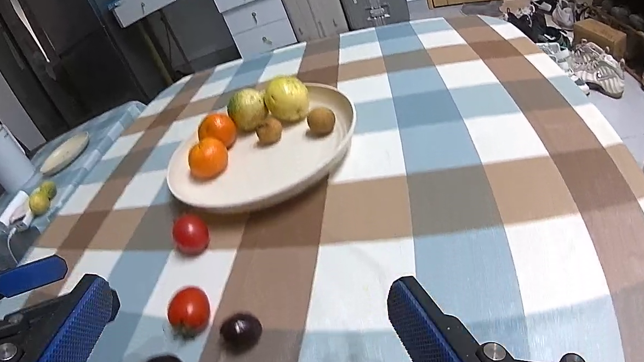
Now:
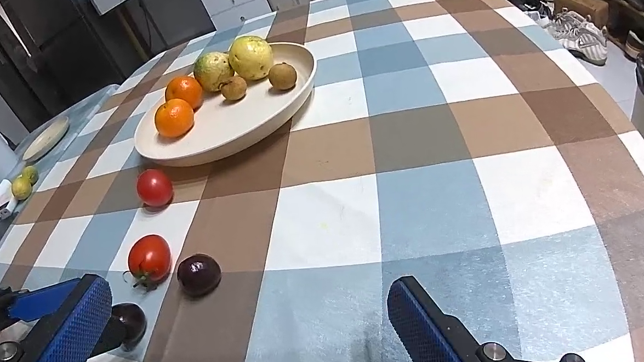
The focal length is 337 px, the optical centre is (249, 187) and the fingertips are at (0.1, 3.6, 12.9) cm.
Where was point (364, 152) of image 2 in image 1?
[402, 213]
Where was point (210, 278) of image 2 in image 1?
[252, 336]
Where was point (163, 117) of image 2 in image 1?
[197, 157]
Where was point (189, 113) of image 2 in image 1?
[224, 153]
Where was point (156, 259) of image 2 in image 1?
[197, 312]
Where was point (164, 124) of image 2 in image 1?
[198, 164]
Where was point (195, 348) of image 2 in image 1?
out of view
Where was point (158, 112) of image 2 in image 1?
[192, 151]
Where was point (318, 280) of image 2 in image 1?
[359, 343]
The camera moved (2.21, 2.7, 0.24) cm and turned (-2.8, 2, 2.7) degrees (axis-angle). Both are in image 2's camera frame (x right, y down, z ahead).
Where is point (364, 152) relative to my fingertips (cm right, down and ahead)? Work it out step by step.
Same point in image 1: (402, 213)
Lens distortion: too large to triangulate
Depth by eye: about 22.4 cm
Right of the camera: about 8.0 cm
Down from the camera: about -2.4 cm
From the fingertips = (right, down, depth) - fingertips = (8.0, -2.4, 22.4) - (0.1, 3.6, 12.9) = (7.9, -6.0, 9.5) cm
Between the fingers? no
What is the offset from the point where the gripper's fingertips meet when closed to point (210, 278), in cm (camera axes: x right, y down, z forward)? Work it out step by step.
Same point in image 1: (252, 336)
Lens distortion: too large to triangulate
Depth by eye: about 18.9 cm
Right of the camera: about -2.3 cm
Down from the camera: about 5.3 cm
From the fingertips = (right, down, depth) - fingertips = (-2.3, 5.3, 18.9) - (0.1, 3.6, 12.9) = (-2.4, 1.7, 6.0) cm
Between the fingers? no
